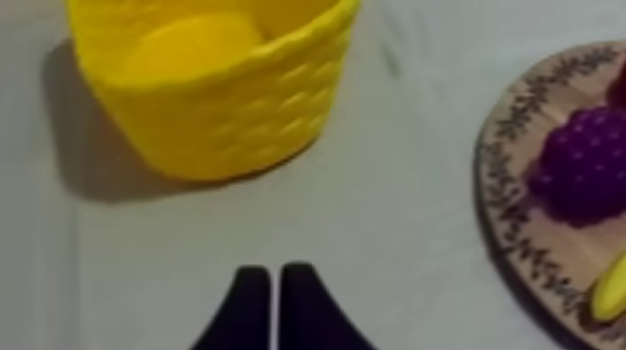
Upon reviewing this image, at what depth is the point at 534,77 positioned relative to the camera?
522 mm

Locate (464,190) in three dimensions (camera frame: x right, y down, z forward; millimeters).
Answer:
(106, 11, 465)

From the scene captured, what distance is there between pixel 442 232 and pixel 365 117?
0.400 ft

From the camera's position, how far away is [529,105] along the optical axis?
50.4 cm

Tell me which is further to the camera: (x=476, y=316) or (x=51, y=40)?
(x=51, y=40)

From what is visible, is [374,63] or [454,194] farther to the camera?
[374,63]

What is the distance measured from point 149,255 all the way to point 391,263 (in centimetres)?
16.1

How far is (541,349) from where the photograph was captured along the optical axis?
379mm

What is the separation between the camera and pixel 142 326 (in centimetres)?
40.6

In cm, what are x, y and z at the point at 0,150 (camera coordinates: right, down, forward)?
(-25.9, -1.9, 52.1)

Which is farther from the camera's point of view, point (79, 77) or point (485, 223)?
point (79, 77)

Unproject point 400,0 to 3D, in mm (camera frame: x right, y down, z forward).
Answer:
(84, -164, 622)

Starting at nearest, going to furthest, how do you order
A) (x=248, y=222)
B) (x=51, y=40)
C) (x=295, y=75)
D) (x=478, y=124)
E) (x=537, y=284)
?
1. (x=537, y=284)
2. (x=295, y=75)
3. (x=248, y=222)
4. (x=478, y=124)
5. (x=51, y=40)

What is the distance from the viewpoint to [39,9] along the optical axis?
0.647m

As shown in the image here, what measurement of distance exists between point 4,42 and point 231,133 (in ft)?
1.120

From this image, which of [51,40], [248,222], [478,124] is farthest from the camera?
[51,40]

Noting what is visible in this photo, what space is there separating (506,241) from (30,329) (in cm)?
31.3

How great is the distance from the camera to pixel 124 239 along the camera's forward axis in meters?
0.452

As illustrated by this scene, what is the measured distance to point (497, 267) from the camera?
16.54 inches

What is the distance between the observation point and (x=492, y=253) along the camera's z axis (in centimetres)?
42.7

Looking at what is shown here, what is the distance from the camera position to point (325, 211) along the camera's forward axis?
1.511ft

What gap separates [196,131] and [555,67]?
0.302 metres

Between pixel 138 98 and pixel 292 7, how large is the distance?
0.200m
